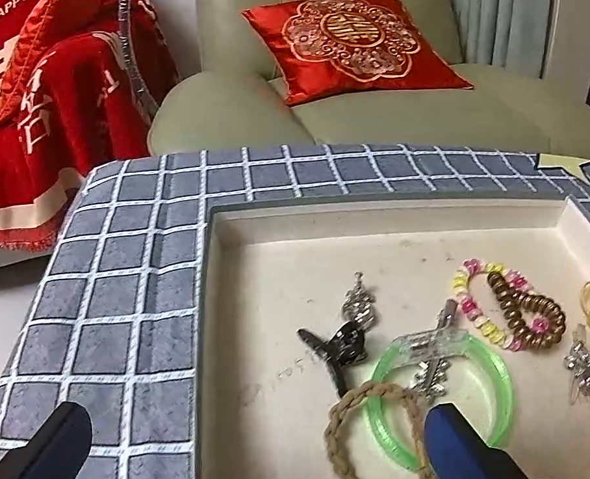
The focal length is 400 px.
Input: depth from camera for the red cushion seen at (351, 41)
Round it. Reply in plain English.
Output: Depth: 79cm.
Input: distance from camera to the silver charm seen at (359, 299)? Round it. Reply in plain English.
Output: It's about 23cm away.
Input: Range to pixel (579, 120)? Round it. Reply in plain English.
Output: Somewhere near 69cm.
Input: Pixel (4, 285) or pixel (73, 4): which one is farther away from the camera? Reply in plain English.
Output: Pixel (4, 285) lies farther out.
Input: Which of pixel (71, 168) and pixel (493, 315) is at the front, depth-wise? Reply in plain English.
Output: Pixel (493, 315).
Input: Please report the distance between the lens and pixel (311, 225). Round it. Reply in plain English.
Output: It's about 27cm away.
